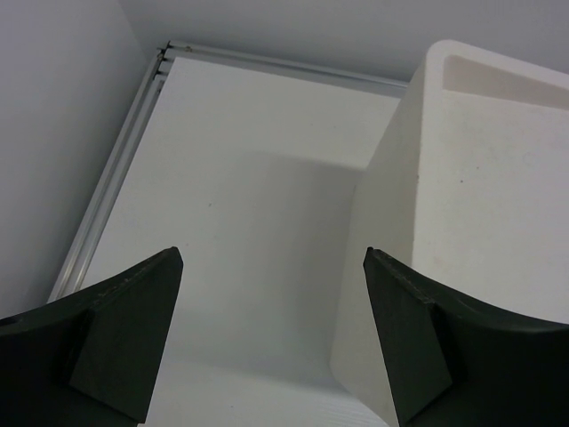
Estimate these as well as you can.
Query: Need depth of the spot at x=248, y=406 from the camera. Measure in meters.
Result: 0.419
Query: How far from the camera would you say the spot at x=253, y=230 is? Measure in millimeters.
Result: 491
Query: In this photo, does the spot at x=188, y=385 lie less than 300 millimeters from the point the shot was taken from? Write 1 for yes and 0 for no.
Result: 0
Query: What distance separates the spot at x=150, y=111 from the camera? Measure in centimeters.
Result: 58.3
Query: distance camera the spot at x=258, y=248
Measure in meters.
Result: 0.483
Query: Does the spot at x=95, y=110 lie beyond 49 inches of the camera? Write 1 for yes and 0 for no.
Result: 0
